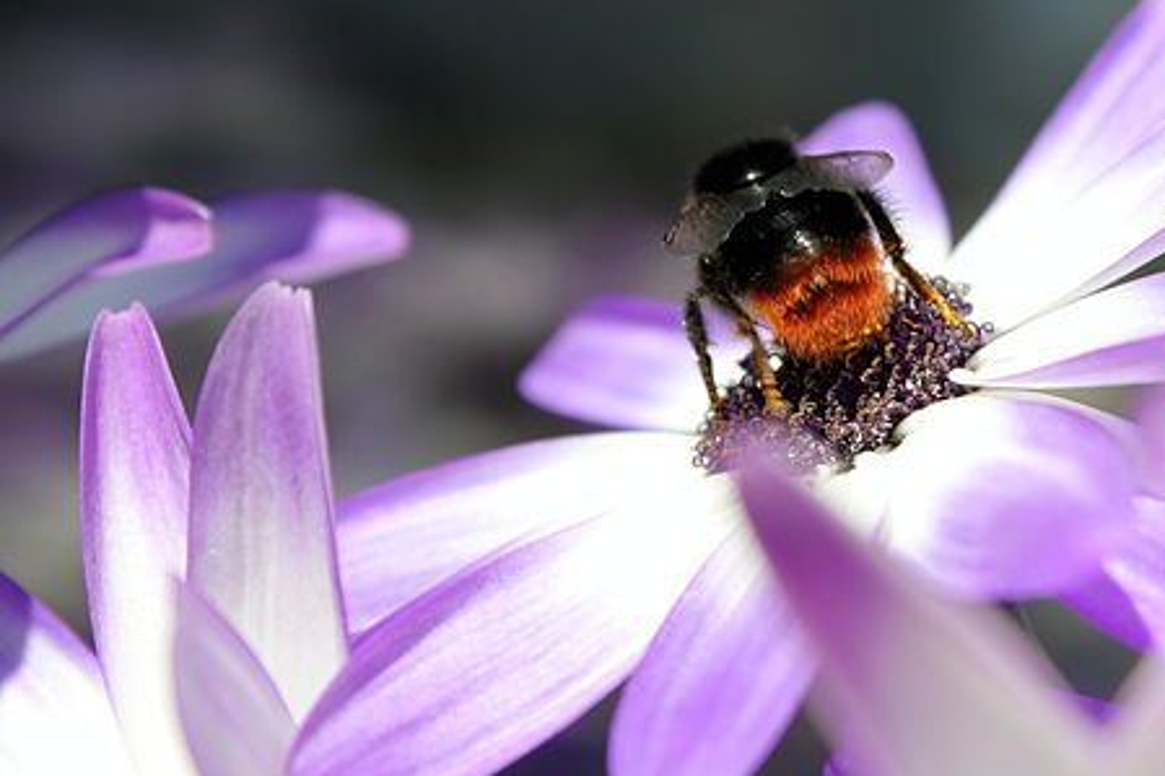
extra camera distance the bumblebee near (x=792, y=255) compared to the white petal near (x=271, y=494) = 0.029 m
estimated depth of the out-of-focus petal near (x=141, y=556) = 0.147 m
the flower disc florets near (x=847, y=390) range from camera = 0.167 m
direct distance the out-of-focus petal near (x=141, y=556)–the bumblebee near (x=792, y=255) = 0.041 m
